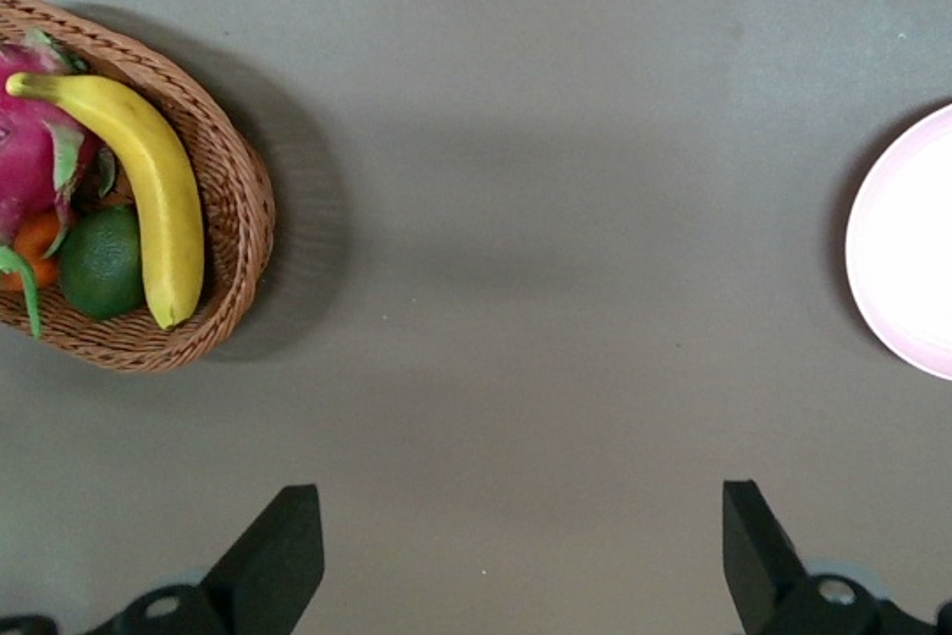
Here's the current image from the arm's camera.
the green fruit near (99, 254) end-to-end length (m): 0.080
